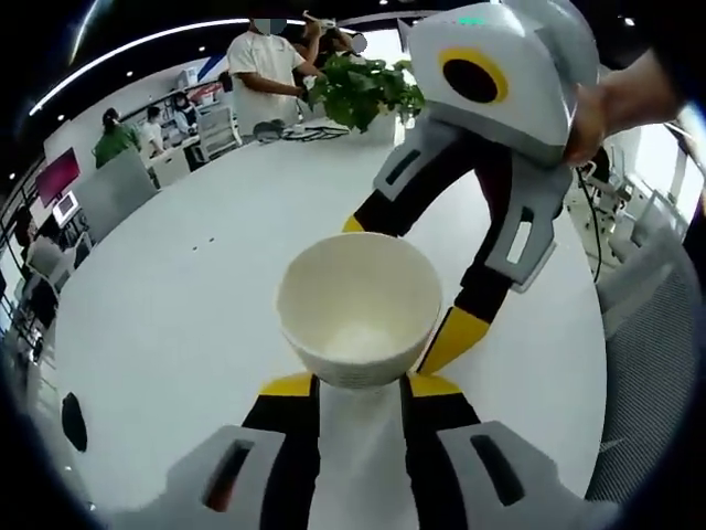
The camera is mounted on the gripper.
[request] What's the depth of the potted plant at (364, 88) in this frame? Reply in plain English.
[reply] The depth of the potted plant at (364, 88) is 47.9 centimetres.
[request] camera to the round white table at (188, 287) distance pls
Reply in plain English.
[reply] Measured from the camera, the round white table at (188, 287) is 26.3 centimetres away.
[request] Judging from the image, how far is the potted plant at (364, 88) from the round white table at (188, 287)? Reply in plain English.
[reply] The potted plant at (364, 88) and the round white table at (188, 287) are 59.0 centimetres apart.
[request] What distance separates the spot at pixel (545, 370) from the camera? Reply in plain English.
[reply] In camera coordinates, the spot at pixel (545, 370) has a depth of 16.1 centimetres.
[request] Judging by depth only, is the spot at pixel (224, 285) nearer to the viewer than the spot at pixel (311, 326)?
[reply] no
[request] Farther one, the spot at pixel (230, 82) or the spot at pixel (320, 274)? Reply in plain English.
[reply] From the camera's viewpoint, the farther of the spot at pixel (230, 82) and the spot at pixel (320, 274) is the spot at pixel (230, 82).
